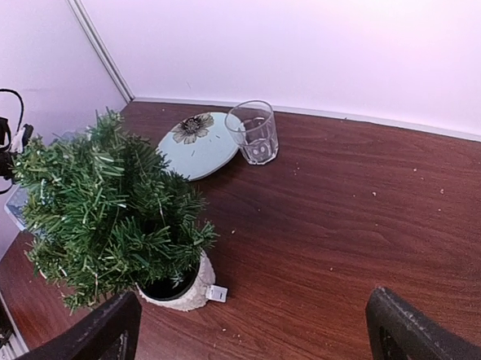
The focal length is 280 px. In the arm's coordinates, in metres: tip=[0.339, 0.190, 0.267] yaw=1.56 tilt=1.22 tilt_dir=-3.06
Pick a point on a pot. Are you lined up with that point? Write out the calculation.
Pot: pixel (186, 298)
Where the gripper would land, going straight down: (311, 358)
Error right in the picture ≈ -0.134 m
Error up in the picture ≈ 0.073 m
Picture right, in the arm's axes = (cos(yaw), sin(yaw)) = (cos(1.56), sin(1.56)) = (0.011, 1.000)
Picture up, in the arm's axes = (-sin(yaw), cos(yaw)) = (-1.000, 0.011)
Move = error right × picture right + error up × picture up = -0.134 × (0.011, 1.000) + 0.073 × (-1.000, 0.011) = (-0.074, -0.133) m
New position = tip + move = (0.339, 0.190) + (-0.074, -0.133) = (0.265, 0.057) m
Distance to move = √((-0.074)² + (-0.133)²) = 0.152 m
Lined up (within 0.02 m)? 0.152 ≥ 0.02, so no
